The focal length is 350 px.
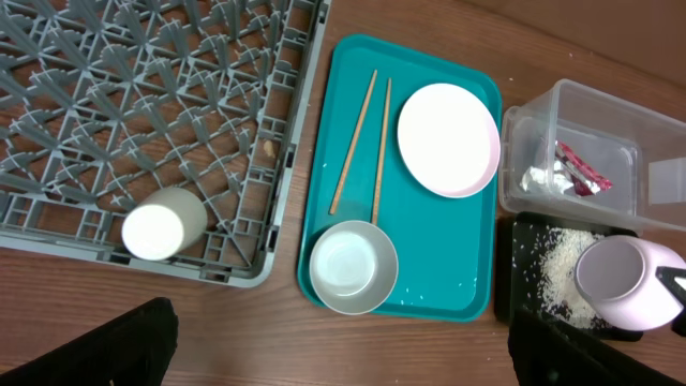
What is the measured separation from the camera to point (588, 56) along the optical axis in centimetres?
70.0

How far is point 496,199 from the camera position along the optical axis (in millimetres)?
587

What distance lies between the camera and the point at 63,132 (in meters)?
0.405

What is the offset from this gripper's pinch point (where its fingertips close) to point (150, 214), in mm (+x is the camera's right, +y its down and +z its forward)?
(-187, -13, 240)

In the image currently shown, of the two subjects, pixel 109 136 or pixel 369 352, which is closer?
pixel 109 136

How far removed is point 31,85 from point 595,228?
0.875 metres

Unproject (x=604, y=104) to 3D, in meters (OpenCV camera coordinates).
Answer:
(0.428, -0.147, 0.568)

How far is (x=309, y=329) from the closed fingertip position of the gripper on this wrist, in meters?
0.409

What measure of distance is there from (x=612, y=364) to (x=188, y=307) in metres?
0.460

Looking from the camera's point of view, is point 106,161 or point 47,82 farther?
point 106,161

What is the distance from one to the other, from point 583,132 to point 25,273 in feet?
2.907

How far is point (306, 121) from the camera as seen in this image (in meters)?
0.512

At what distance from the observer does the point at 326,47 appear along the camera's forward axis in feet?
1.768

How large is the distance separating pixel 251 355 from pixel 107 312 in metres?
0.179

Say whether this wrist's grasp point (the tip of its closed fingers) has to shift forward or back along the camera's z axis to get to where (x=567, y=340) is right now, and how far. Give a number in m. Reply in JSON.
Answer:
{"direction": "back", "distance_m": 0.023}

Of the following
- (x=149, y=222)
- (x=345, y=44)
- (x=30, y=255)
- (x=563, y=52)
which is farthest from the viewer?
(x=563, y=52)

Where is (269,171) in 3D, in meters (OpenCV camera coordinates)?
(-0.101, -0.031, 0.469)

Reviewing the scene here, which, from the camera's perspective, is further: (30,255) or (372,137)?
(372,137)

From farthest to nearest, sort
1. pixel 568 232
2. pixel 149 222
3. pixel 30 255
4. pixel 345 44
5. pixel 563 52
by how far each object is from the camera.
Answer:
pixel 563 52 → pixel 568 232 → pixel 345 44 → pixel 30 255 → pixel 149 222

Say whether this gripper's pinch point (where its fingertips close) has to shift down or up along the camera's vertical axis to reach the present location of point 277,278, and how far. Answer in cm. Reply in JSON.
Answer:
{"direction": "down", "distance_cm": 8.0}

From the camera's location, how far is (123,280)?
42.0 centimetres

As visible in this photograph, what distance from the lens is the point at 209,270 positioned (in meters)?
0.365

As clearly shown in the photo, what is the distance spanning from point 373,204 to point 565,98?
0.364 metres

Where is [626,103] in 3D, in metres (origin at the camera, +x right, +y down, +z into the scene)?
(0.459, -0.147, 0.561)

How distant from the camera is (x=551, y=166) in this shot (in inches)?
19.58

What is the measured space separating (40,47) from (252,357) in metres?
0.455

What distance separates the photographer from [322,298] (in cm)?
44.2
